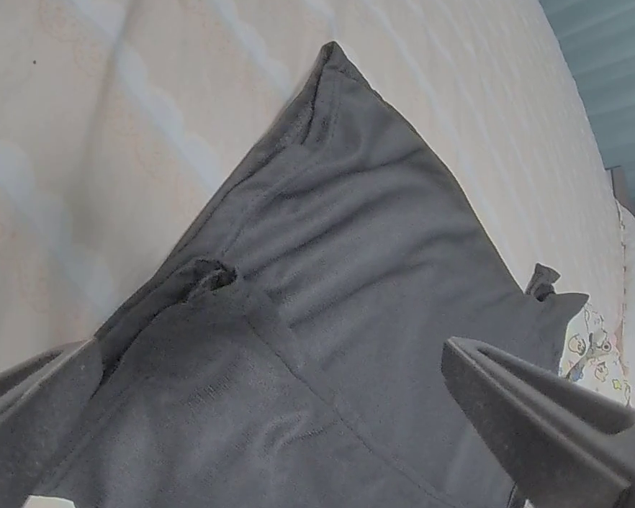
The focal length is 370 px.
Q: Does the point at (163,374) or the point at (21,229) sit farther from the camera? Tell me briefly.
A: It's the point at (163,374).
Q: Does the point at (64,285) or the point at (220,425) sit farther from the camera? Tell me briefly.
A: It's the point at (220,425).
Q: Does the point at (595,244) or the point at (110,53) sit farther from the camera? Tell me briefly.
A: It's the point at (595,244).
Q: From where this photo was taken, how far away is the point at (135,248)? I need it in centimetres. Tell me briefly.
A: It's 15.4 cm away.
